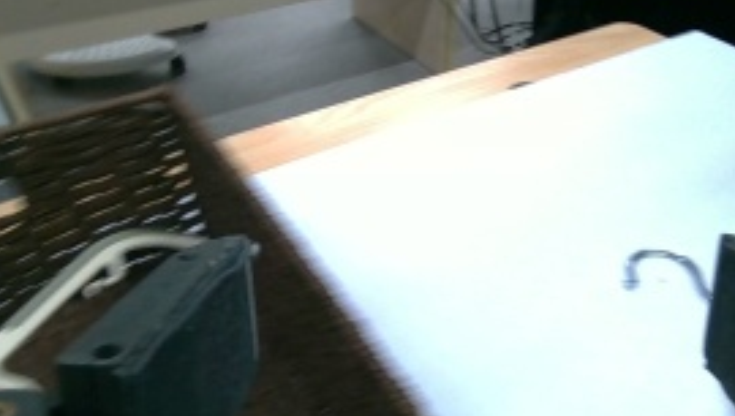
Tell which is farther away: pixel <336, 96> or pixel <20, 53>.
pixel <336, 96>
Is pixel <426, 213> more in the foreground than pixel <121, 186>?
no
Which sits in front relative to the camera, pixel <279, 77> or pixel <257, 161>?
pixel <257, 161>
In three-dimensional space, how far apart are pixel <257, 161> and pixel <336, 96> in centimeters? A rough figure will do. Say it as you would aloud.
one hundred thirty centimetres
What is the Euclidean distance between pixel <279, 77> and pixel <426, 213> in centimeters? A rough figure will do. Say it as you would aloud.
one hundred fifty-four centimetres
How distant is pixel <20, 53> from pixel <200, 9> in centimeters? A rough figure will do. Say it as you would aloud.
thirty-nine centimetres
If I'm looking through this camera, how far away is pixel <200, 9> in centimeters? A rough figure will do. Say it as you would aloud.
one hundred forty-four centimetres
